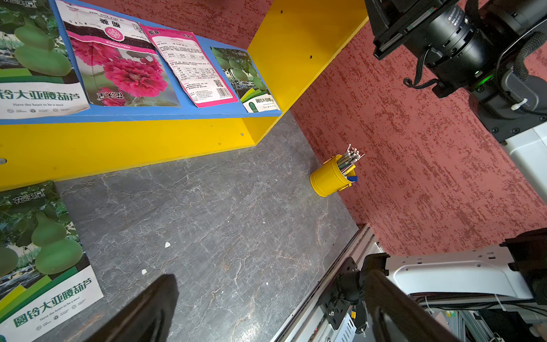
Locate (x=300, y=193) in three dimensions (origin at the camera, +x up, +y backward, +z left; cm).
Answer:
(-6.5, -62.6, -8.6)

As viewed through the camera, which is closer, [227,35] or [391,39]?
[391,39]

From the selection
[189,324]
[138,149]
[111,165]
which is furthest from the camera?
[138,149]

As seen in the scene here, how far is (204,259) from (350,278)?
0.360 m

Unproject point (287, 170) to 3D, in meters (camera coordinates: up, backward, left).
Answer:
(0.002, -0.640, -0.045)

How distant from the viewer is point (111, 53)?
0.279m

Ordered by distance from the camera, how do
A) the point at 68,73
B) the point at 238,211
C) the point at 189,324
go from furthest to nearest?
the point at 238,211 > the point at 189,324 > the point at 68,73

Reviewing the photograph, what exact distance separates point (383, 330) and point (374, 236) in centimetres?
78.7

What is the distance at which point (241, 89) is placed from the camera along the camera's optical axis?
1.429 ft

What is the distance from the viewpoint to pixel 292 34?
1.449 ft

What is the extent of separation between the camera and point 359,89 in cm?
70.2

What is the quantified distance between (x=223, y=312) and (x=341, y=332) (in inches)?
12.31

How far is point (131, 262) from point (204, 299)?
0.131 metres

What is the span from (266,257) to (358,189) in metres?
0.492

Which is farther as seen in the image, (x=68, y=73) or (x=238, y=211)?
(x=238, y=211)

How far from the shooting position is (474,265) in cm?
31.6

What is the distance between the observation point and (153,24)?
360 millimetres

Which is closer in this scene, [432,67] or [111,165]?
[432,67]

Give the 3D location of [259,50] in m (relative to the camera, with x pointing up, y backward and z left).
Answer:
(0.292, -0.510, 0.036)

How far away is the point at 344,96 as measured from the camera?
2.421 feet

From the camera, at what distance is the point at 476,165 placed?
0.552m

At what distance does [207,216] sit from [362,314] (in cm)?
47.9

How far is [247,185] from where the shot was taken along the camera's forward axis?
510mm
